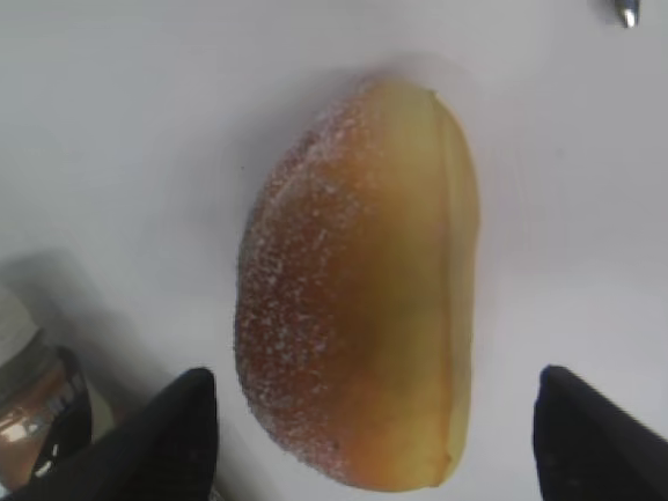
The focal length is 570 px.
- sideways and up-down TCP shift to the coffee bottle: 10.0 centimetres to the left / 3.7 centimetres down.
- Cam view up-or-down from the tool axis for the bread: Up.
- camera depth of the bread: 12.2 centimetres.
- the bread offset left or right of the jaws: 0.4 centimetres to the left.
